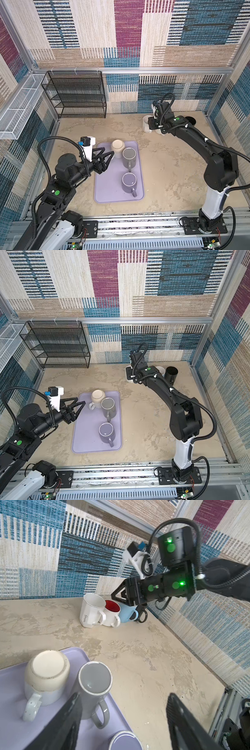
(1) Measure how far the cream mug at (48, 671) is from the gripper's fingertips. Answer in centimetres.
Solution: 25.5 centimeters
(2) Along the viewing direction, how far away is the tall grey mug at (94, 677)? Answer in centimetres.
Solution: 30.1 centimeters
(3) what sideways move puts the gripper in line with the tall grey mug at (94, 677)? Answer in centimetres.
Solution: Left: 6.4 centimeters
